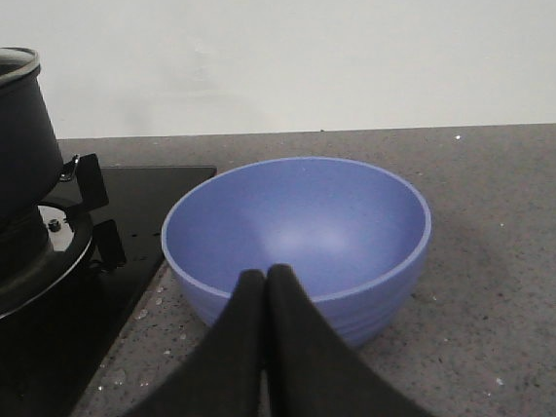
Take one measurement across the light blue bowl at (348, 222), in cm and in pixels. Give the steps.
Physical size ≈ 14.0 cm
Opposite edges: (163, 224), (422, 263)
Apparent size = √((422 − 163)² + (263 − 224)²) = 262 px
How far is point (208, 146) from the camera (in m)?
0.56
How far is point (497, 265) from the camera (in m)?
0.32
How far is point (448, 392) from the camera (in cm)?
24.1
